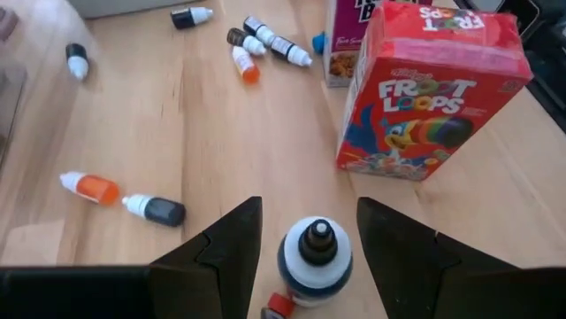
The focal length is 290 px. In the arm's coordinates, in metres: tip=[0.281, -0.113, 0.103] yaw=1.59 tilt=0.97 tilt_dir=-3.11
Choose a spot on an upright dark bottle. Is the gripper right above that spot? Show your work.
Upright dark bottle: pixel (315, 260)
Where the gripper would land: (310, 220)
Gap right in the picture ≈ 0.002 m
Gap up in the picture ≈ -0.016 m
Picture right, in the arm's axes = (cos(yaw), sin(yaw)) = (cos(1.59), sin(1.59)) = (-0.019, 1.000)
Picture up, in the arm's axes = (-sin(yaw), cos(yaw)) = (-1.000, -0.019)
Move = gap right × picture right + gap up × picture up = 0.002 × (-0.019, 1.000) + (-0.016) × (-1.000, -0.019) = (0.016, 0.002) m
Goal = tip + move = (0.281, -0.113) + (0.016, 0.002) = (0.297, -0.111) m
Length of the move = √(0.016² + 0.002²) = 0.016 m
Lined up (within 0.02 m)? 0.016 < 0.02, so yes
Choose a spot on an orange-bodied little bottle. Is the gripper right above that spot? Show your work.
Orange-bodied little bottle: pixel (91, 188)
Where the gripper would land: (310, 220)
Gap right in the picture ≈ -0.162 m
Gap up in the picture ≈ 0.062 m
Picture right, in the arm's axes = (cos(yaw), sin(yaw)) = (cos(1.59), sin(1.59)) = (-0.019, 1.000)
Picture up, in the arm's axes = (-sin(yaw), cos(yaw)) = (-1.000, -0.019)
Move = gap right × picture right + gap up × picture up = -0.162 × (-0.019, 1.000) + 0.062 × (-1.000, -0.019) = (-0.059, -0.163) m
Goal = tip + move = (0.281, -0.113) + (-0.059, -0.163) = (0.222, -0.276) m
Length of the move = √((-0.059)² + (-0.163)²) = 0.173 m
Lined up (within 0.02 m)? 0.173 ≥ 0.02, so no
